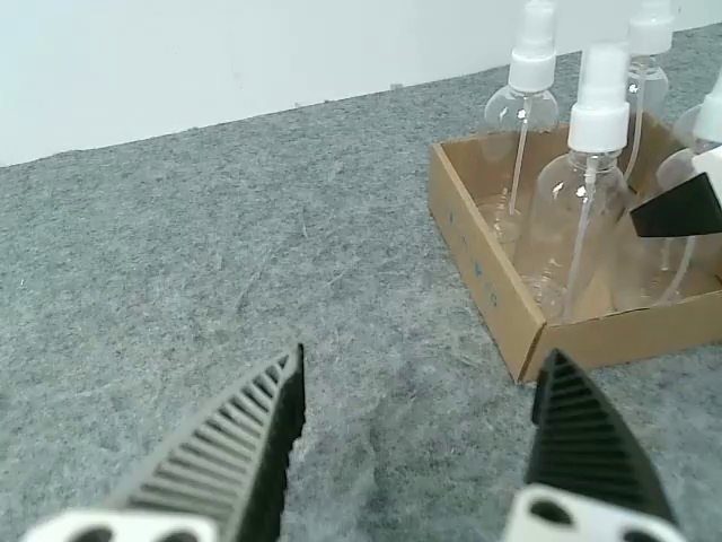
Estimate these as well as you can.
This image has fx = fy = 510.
Give the depth of the cardboard box at (x=610, y=337) relative to the camera. (Unit: millimetres) Just the number. Answer: 248
How far is the point at (x=420, y=469) to the point at (x=297, y=324)? (Unit: millimetres) Just the number. Answer: 115
I need to know which of the point at (x=461, y=278) and the point at (x=428, y=106) is farther from the camera. Answer: point at (x=428, y=106)
Would you say the point at (x=213, y=141) or the point at (x=584, y=509) is farther from the camera? Answer: point at (x=213, y=141)
Give me the range from the camera to the point at (x=297, y=324). (Unit: millimetres) Just the number. Answer: 312
Give me the range from the camera to the point at (x=420, y=469). (Unit: millimetres) Just the number. Answer: 242
